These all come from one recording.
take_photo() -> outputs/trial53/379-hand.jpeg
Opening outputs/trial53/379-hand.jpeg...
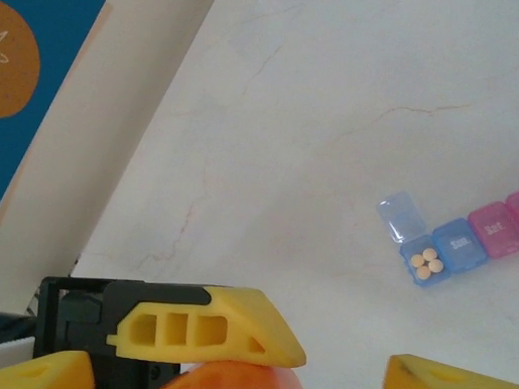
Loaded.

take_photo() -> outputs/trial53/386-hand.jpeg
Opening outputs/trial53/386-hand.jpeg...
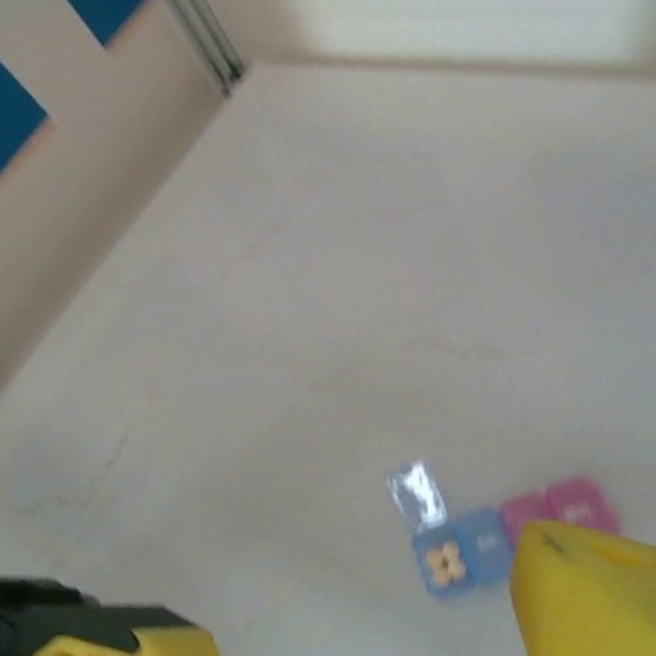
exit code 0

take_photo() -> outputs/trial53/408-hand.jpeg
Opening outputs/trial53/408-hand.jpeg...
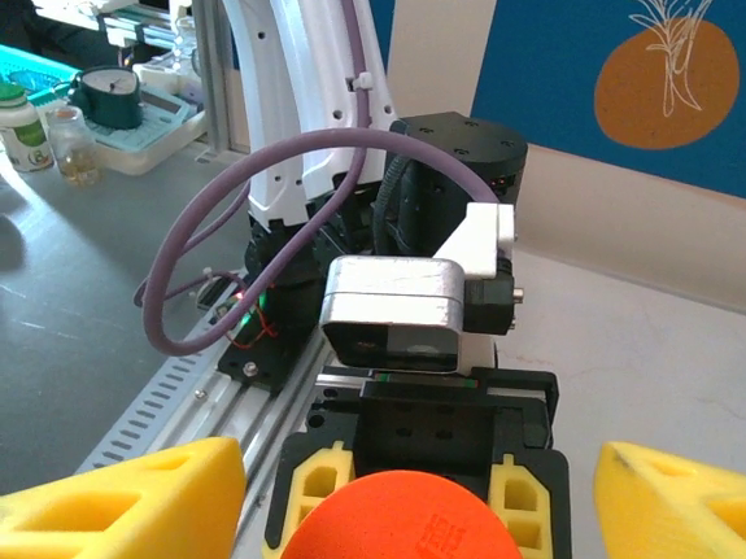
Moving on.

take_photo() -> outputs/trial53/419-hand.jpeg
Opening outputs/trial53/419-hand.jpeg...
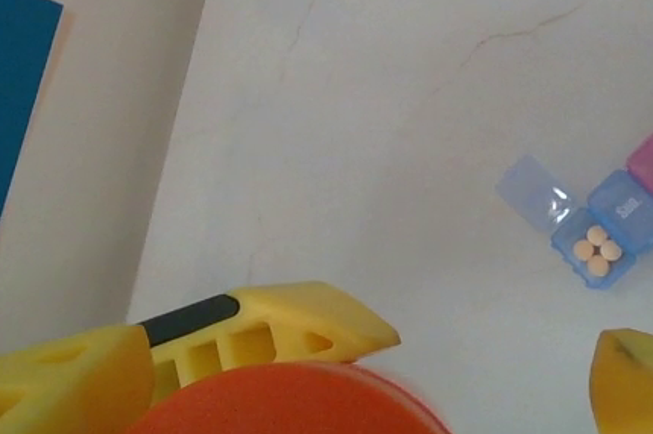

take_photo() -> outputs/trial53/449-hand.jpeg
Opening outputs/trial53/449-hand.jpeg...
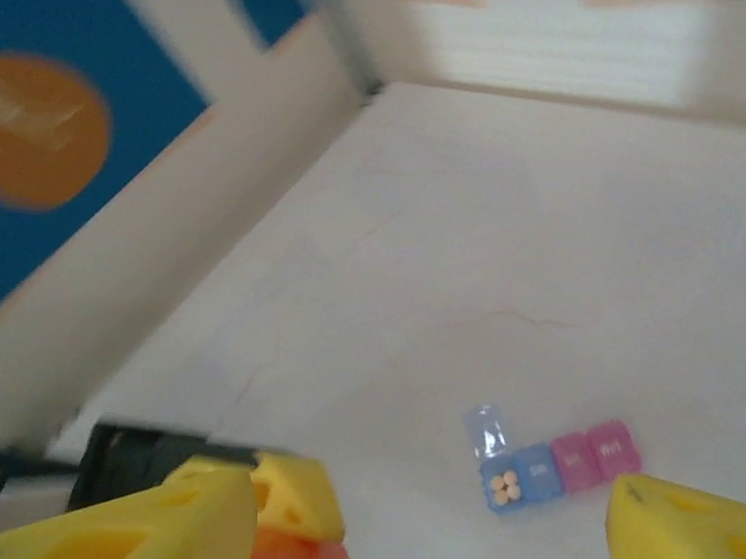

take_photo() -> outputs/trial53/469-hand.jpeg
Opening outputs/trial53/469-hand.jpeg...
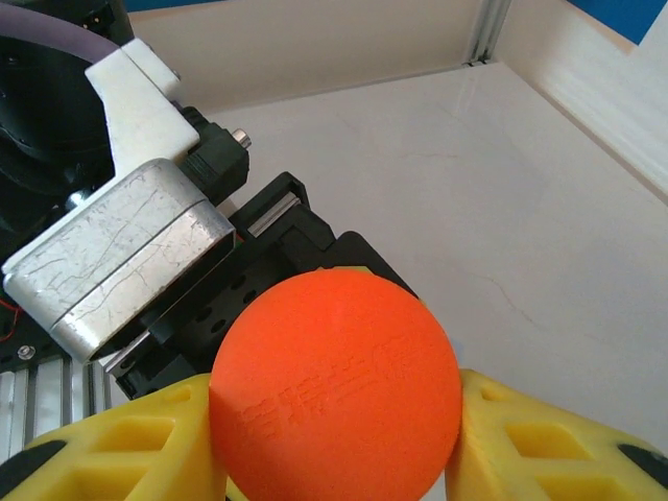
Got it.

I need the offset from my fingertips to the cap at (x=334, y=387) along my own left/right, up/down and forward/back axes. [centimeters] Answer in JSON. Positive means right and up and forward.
{"right_cm": -0.1, "up_cm": 1.8, "forward_cm": -1.5}
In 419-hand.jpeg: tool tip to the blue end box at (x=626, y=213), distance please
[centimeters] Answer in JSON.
{"answer_cm": 25.0}
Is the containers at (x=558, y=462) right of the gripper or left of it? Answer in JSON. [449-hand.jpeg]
{"answer": "right"}
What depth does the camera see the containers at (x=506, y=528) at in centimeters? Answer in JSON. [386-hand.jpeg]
{"answer_cm": 39.0}
